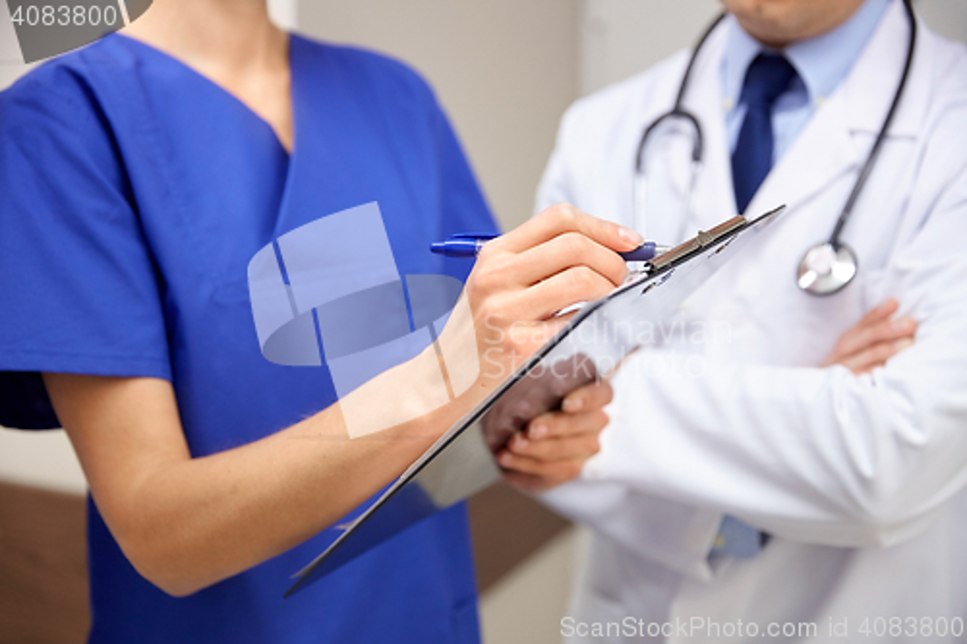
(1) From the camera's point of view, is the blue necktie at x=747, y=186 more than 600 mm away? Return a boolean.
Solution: True
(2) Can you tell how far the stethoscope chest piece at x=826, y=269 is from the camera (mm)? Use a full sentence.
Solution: The stethoscope chest piece at x=826, y=269 sits 732 mm from the camera.
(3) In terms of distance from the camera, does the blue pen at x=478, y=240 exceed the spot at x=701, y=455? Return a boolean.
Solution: False
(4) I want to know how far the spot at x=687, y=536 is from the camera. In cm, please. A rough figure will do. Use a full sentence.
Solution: The spot at x=687, y=536 lies at roughly 80 cm from the camera.
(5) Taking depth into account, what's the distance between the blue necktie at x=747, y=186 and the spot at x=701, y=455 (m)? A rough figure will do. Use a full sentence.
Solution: The estimated distance from the spot at x=701, y=455 to the blue necktie at x=747, y=186 is 0.23 m.
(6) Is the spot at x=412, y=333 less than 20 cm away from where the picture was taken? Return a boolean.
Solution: False
